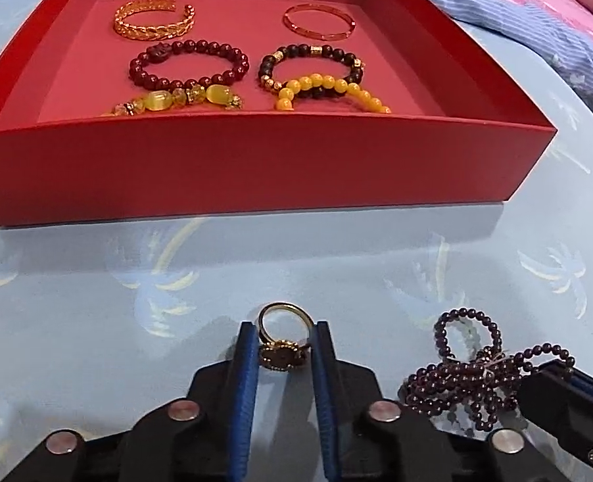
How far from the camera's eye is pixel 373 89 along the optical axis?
22.9cm

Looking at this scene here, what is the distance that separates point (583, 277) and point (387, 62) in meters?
0.187

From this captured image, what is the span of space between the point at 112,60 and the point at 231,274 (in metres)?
0.162

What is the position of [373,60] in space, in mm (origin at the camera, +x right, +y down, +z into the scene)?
(53, -122, 253)

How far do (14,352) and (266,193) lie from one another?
0.355 feet

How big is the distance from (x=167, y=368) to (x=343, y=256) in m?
0.077

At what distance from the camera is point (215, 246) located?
0.148m

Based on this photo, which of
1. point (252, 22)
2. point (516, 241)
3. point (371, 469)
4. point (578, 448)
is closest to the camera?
point (371, 469)

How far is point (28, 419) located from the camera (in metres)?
0.097

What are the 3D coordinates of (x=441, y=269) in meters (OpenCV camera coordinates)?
(0.060, 0.012, 0.160)

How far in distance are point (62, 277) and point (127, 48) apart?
0.163 m

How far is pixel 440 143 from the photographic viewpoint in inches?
5.63

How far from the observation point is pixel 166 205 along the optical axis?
5.65 inches

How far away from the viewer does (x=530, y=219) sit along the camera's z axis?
18.9cm

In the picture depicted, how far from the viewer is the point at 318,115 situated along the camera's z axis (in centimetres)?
12.1

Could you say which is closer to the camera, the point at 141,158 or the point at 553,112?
the point at 141,158

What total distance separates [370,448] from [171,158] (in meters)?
0.102

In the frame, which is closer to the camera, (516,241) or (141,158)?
(141,158)

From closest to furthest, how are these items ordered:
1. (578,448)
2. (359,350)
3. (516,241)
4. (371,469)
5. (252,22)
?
1. (371,469)
2. (578,448)
3. (359,350)
4. (516,241)
5. (252,22)

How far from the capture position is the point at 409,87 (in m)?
0.239

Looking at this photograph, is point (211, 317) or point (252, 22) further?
point (252, 22)

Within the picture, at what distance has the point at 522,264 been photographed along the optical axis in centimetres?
17.0

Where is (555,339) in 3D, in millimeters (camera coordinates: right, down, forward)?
(115, 44, 149)
